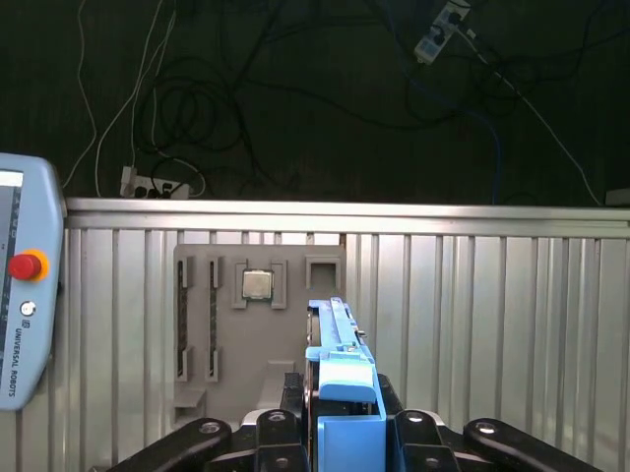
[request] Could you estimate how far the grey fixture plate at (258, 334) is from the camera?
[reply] Around 46.8 cm.
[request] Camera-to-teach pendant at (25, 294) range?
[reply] The camera is 43.8 cm from the teach pendant at (25, 294).
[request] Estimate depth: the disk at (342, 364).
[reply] It's roughly 13.8 cm from the lens.
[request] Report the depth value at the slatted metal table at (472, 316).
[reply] Roughly 48.0 cm.
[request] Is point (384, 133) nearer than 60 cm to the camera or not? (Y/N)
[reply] N.
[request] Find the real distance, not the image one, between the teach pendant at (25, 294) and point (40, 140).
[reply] It's about 112.2 cm.
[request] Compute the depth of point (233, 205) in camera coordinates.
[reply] The depth is 47.4 cm.
